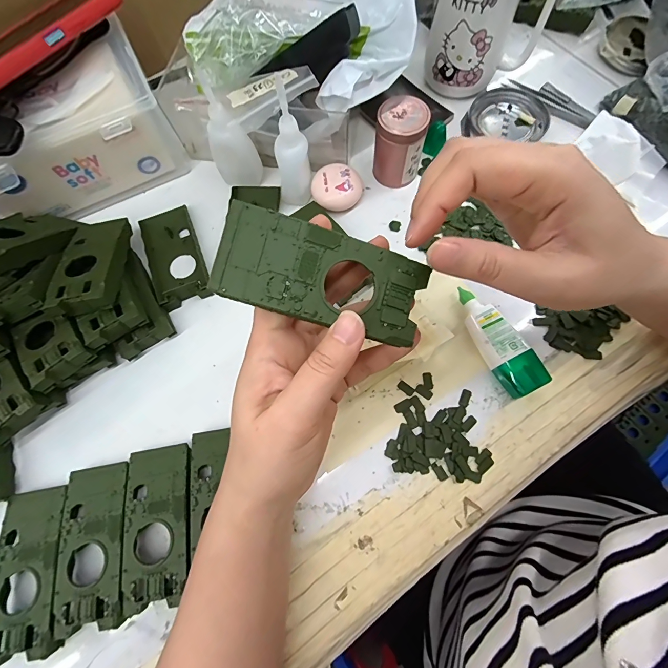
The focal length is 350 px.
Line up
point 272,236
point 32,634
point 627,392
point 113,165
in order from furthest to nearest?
point 113,165 → point 627,392 → point 32,634 → point 272,236

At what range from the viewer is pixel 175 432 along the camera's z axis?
278 millimetres

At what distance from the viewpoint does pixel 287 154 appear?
0.305m

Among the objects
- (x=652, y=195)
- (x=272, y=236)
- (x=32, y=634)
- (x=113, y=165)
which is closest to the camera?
(x=272, y=236)

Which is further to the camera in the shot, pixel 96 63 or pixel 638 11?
pixel 638 11

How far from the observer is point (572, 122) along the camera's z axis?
1.199ft

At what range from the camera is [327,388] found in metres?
0.159

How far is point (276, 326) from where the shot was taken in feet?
0.587

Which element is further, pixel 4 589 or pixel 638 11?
pixel 638 11

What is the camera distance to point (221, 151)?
32.2cm

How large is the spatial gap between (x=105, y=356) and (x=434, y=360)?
0.907 ft

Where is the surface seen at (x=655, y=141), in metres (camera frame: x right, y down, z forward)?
(0.307, -0.183, 0.332)

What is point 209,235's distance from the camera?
34.5cm

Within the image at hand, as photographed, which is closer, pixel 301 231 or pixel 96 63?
pixel 301 231

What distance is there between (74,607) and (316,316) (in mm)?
266

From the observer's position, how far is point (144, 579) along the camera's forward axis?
0.239m

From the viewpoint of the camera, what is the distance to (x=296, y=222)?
16.9 centimetres

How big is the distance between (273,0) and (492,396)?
1.297 ft

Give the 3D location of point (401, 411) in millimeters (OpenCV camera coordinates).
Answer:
(55, 63, 284)

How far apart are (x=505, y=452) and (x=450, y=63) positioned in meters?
0.371

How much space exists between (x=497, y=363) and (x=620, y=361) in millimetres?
105

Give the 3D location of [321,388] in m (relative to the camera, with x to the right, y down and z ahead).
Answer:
(-0.006, 0.024, 0.157)

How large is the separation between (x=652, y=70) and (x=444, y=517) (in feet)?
1.475
